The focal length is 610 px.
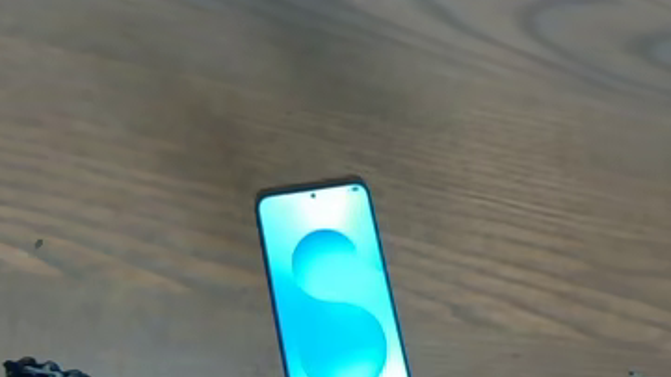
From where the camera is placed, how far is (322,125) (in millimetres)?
417

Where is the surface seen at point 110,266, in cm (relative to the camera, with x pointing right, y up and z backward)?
(-13.3, -4.7, -36.0)

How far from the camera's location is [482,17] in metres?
0.48

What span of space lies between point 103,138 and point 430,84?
0.752ft

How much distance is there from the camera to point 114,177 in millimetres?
376

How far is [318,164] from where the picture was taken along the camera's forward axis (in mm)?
409

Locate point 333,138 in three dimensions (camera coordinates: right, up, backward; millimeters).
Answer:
(-1, 34, -417)

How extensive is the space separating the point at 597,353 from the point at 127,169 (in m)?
0.34

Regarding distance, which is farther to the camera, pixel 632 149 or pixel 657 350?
pixel 632 149

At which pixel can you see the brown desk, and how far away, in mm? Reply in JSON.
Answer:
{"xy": [30, 93], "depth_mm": 380}

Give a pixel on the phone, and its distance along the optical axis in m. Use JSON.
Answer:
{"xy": [337, 318], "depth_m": 0.372}

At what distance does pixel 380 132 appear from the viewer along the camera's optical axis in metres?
0.43

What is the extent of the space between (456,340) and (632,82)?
0.882 feet

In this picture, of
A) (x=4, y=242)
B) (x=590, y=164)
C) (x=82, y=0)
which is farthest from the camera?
(x=590, y=164)

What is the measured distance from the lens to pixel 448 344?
392 mm

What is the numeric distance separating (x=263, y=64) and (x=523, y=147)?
0.20 meters

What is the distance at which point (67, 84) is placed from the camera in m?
0.39

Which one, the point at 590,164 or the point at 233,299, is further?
the point at 590,164

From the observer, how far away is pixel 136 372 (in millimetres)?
346
